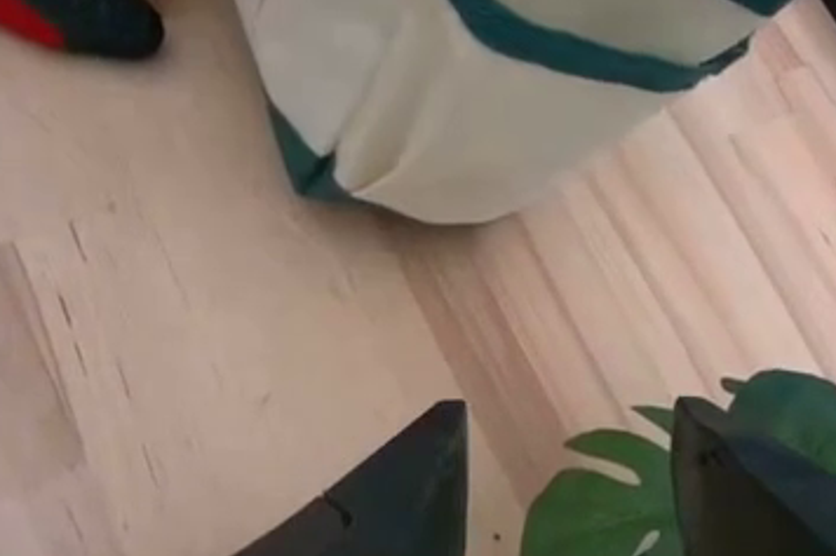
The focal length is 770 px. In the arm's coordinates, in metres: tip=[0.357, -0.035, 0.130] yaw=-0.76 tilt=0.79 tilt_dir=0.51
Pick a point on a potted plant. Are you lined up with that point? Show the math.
Potted plant: pixel (599, 545)
Going straight down, the gripper lands at: (403, 523)
Offset right in the picture ≈ 0.022 m
Offset up in the picture ≈ -0.013 m
Picture right, in the arm's axes = (cos(yaw), sin(yaw)) = (cos(-0.76), sin(-0.76)) = (0.725, -0.689)
Picture up, in the arm's axes = (-sin(yaw), cos(yaw)) = (0.689, 0.725)
Move = offset right * picture right + offset up * picture up = 0.022 * (0.725, -0.689) + (-0.013) * (0.689, 0.725) = (0.007, -0.025) m
Target = tip + move = (0.357, -0.035) + (0.007, -0.025) = (0.364, -0.060) m
Distance to move = sqrt(0.007^2 + (-0.025)^2) = 0.026 m
Lined up (within 0.02 m)? 0.026 >= 0.02, so no
